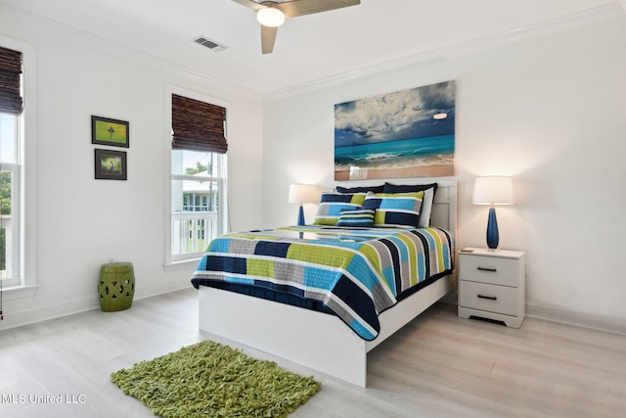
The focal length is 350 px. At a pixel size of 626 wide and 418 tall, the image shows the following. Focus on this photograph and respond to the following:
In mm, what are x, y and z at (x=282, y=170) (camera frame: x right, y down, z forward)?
(-436, -540, 5004)

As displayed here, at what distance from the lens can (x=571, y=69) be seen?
2.99 meters

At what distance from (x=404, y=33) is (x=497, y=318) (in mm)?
2623

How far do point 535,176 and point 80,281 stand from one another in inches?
166

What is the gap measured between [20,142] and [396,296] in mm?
3212

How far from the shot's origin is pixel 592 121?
290 cm

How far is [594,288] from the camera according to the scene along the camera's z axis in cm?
289

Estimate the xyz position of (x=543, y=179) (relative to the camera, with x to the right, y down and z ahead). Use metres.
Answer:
(2.02, -0.26, 3.10)

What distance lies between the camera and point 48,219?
3.04 meters

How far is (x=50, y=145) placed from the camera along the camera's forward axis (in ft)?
9.98

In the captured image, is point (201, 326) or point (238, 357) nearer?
point (238, 357)

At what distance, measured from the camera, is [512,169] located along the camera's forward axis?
3.26 m

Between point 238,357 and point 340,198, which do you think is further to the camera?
point 340,198

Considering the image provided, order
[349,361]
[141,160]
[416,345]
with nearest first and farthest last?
[349,361] → [416,345] → [141,160]

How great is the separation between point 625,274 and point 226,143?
427 cm

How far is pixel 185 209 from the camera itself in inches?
168

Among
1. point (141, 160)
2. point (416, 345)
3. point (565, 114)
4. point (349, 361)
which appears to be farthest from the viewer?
point (141, 160)

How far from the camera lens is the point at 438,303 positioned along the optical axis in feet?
11.6

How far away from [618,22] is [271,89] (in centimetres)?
369

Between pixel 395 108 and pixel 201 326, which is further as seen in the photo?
pixel 395 108

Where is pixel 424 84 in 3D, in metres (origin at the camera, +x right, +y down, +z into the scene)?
(1.18, -1.33, 3.77)

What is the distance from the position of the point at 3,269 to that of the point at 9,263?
57mm

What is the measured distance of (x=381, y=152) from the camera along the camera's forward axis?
4.05 m
